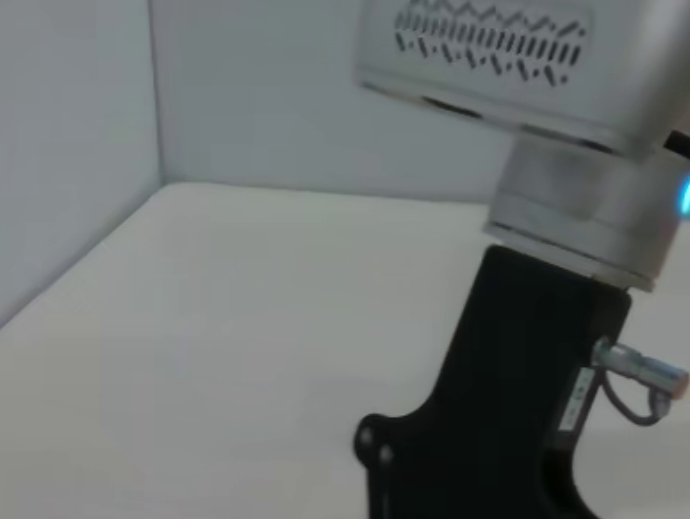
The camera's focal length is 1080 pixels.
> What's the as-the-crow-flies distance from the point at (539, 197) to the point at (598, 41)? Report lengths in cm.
roughly 6.2 cm
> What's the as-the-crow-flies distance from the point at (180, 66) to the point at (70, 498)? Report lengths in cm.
roughly 46.4 cm
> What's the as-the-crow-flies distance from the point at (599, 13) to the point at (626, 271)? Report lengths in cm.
roughly 8.3 cm
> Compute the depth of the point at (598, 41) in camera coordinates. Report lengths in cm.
Approximately 29.5 cm.
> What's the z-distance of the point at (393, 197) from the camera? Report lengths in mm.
It's 924 mm away.
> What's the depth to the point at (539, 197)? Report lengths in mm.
About 344 mm.
